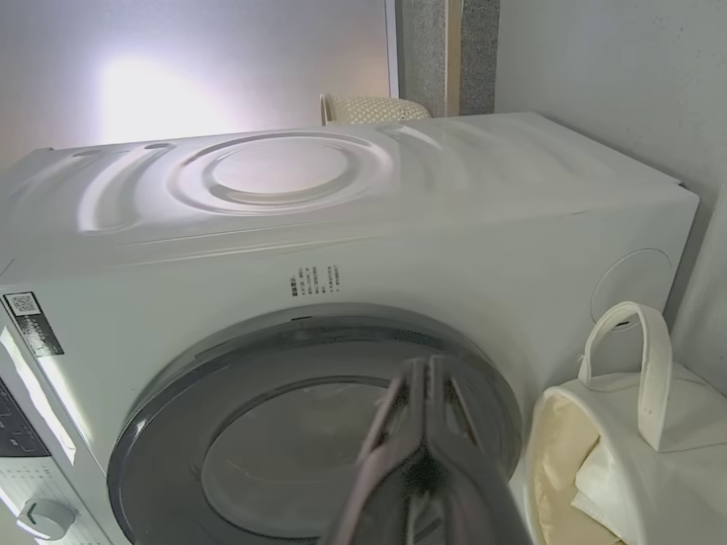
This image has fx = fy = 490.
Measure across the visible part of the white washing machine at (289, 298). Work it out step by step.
Physical size ≈ 92.5 cm
Edges: (8, 506), (537, 116)
Size in the image = √((537 - 8)² + (506 - 116)²) = 657 px
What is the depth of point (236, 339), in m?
0.460
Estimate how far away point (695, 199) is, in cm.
56.1
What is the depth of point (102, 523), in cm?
57.8
